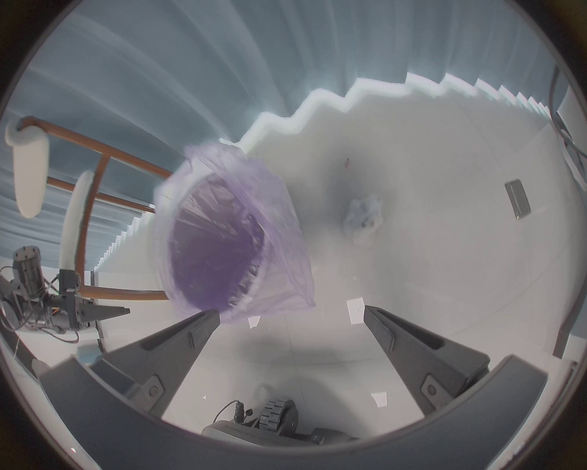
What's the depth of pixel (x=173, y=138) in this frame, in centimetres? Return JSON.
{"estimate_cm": 41.5}

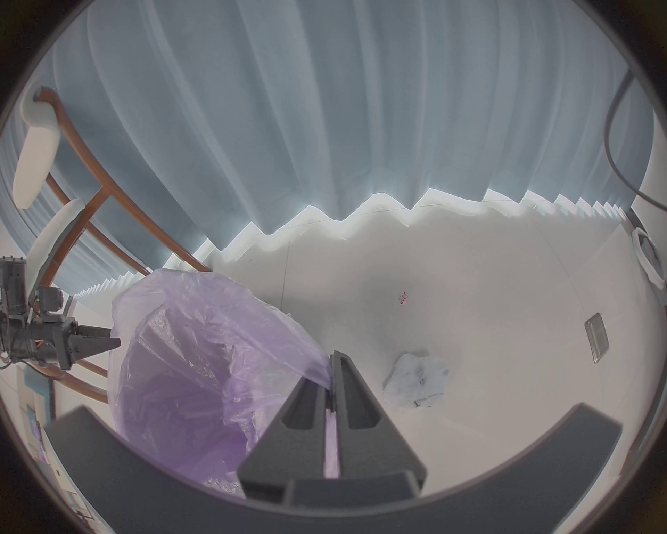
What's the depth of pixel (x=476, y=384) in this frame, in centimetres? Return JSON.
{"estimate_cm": 23.7}

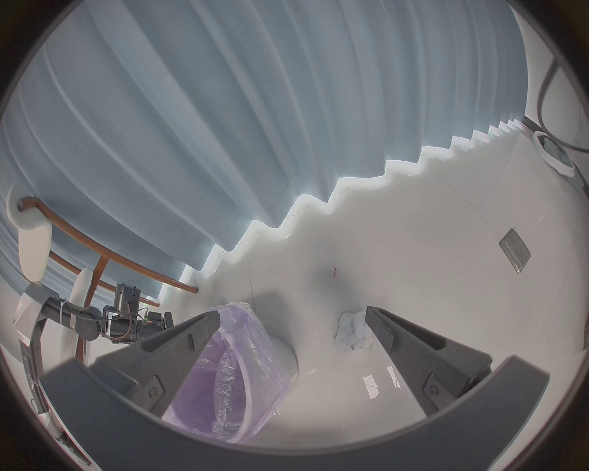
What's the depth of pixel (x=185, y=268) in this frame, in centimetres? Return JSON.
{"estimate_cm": 65.5}

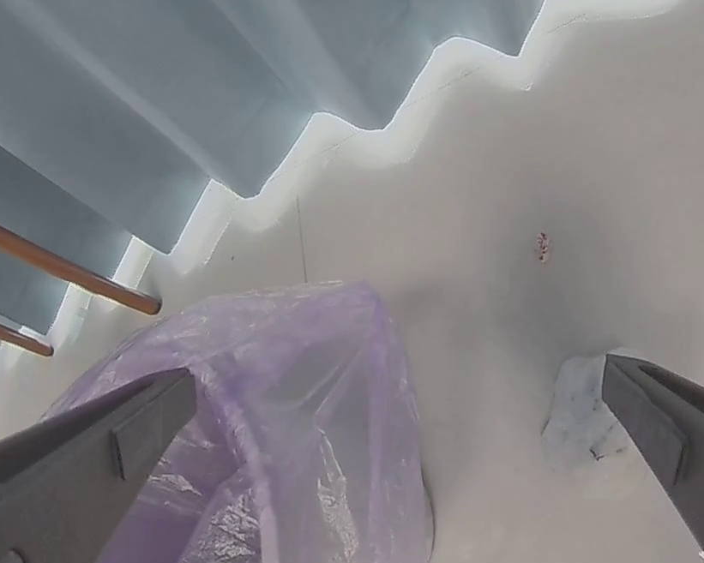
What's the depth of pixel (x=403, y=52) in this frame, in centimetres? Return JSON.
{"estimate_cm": 50.7}

